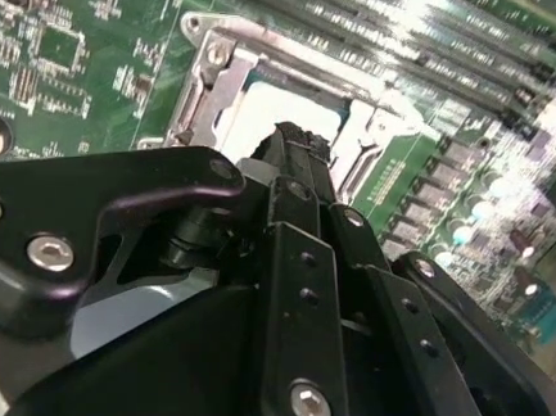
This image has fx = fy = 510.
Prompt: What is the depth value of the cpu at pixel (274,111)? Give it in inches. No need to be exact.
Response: 8 in

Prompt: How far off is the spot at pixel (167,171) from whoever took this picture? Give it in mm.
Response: 99 mm

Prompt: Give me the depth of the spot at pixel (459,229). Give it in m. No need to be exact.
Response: 0.22 m

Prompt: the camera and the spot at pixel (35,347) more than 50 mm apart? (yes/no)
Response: Yes

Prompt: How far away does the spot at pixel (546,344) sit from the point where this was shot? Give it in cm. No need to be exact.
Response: 25 cm

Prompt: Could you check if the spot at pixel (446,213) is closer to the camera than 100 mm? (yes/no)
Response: No

